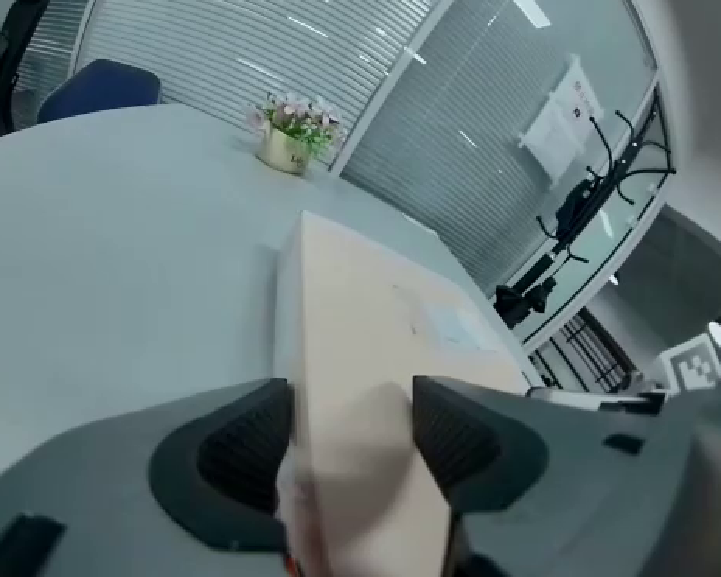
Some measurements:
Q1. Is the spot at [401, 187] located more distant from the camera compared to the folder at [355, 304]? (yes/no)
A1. yes

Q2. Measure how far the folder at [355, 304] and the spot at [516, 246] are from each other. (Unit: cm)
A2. 121.1 cm

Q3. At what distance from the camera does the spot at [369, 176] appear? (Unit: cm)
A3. 74.7 cm

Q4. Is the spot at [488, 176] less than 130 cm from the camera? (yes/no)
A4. yes

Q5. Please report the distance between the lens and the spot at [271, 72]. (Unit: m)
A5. 0.476 m

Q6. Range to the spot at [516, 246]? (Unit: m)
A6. 1.035 m

